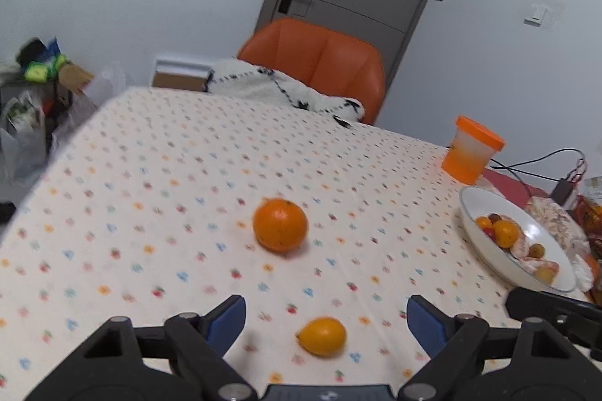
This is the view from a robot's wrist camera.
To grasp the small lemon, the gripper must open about 2.7 cm.
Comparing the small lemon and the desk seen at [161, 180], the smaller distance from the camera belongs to the small lemon.
